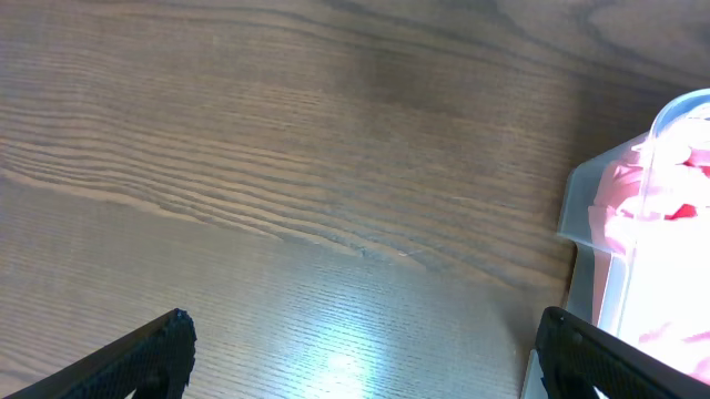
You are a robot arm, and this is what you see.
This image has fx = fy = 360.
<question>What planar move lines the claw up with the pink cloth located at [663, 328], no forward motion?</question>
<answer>right by 19.7 cm, down by 10.2 cm</answer>
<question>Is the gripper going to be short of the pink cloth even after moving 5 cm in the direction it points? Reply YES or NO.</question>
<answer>YES</answer>
